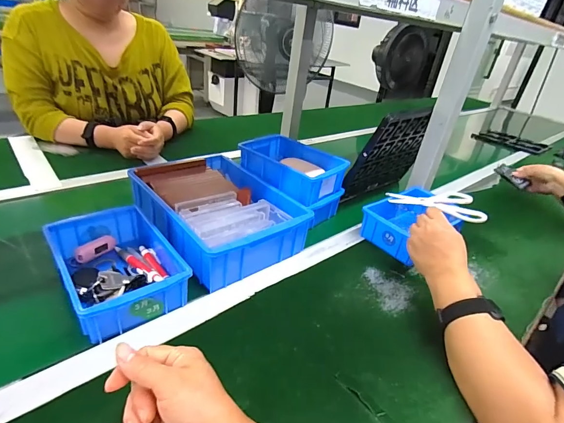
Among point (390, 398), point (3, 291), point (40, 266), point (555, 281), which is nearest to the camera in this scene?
point (390, 398)

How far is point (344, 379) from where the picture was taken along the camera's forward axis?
0.393 metres

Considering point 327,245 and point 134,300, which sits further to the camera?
point 327,245

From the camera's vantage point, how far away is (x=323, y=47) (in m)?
1.431

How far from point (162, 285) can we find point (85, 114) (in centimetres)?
66.2

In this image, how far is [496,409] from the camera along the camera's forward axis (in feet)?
1.146

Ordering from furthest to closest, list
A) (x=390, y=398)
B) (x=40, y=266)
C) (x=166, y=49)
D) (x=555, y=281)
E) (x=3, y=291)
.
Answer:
1. (x=166, y=49)
2. (x=555, y=281)
3. (x=40, y=266)
4. (x=3, y=291)
5. (x=390, y=398)

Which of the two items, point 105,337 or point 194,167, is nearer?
point 105,337

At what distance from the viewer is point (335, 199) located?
69.5cm

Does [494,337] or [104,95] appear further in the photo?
[104,95]

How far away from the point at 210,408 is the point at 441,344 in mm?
332

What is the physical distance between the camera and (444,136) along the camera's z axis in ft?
2.265

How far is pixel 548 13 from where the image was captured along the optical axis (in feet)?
3.396

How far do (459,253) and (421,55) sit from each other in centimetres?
160.9

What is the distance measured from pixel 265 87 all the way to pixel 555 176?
43.28 inches

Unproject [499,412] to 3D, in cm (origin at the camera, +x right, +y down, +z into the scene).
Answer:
(22.7, 21.0, 34.7)

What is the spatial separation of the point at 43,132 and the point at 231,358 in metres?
0.766

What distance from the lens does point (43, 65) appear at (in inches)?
31.78

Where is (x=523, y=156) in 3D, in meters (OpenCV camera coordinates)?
(0.946, -0.214, 1.316)

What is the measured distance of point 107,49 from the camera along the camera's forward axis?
88.1 cm

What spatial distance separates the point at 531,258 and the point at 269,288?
54.9 centimetres

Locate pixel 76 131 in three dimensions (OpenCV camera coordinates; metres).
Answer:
(-0.480, -0.186, 0.817)

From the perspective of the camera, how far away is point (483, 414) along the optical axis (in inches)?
14.26
